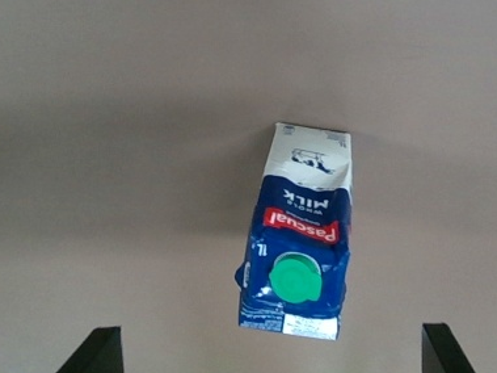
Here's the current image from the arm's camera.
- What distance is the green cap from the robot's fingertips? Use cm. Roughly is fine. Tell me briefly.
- My estimate: 17 cm.
